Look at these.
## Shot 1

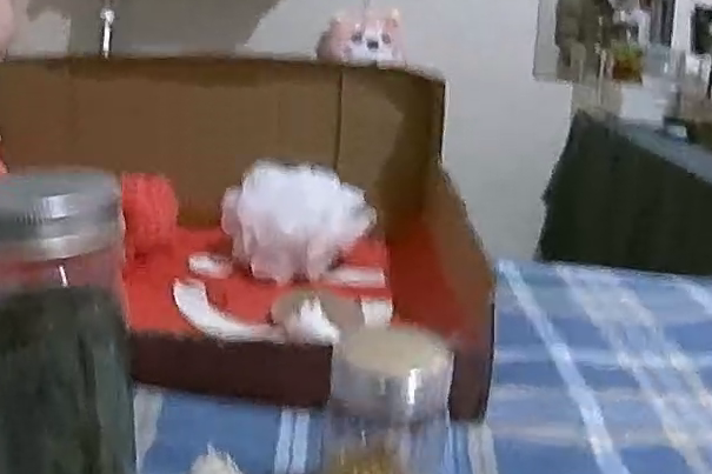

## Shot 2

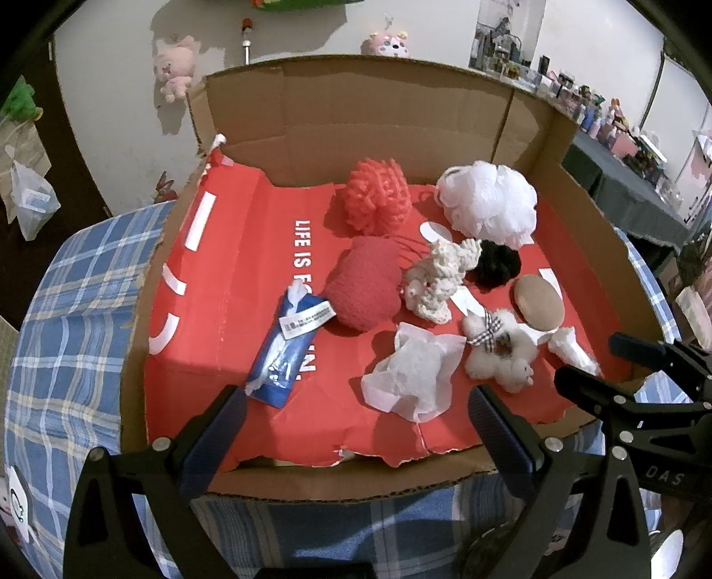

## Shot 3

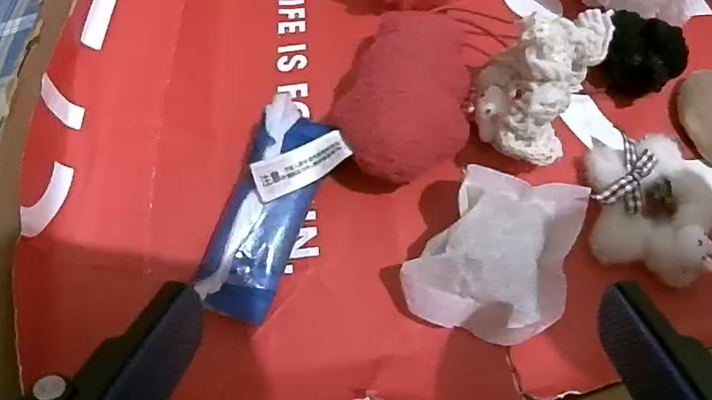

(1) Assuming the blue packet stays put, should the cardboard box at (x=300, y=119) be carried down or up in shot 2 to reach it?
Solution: down
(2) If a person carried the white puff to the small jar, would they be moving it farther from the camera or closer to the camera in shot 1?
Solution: closer
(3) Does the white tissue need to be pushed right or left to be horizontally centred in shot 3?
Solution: left
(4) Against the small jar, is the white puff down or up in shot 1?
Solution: up
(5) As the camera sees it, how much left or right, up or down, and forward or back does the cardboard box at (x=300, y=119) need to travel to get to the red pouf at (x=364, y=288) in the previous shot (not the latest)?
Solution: 5.5 centimeters to the right, 15.6 centimeters down, 3.3 centimeters back
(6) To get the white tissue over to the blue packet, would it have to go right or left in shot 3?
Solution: left
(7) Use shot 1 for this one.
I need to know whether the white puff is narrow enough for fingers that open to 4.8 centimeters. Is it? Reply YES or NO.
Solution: NO
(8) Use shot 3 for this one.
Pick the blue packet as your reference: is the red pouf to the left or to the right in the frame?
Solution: right
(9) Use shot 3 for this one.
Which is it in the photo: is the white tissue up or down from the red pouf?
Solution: down
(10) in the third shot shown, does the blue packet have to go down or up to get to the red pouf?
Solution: up
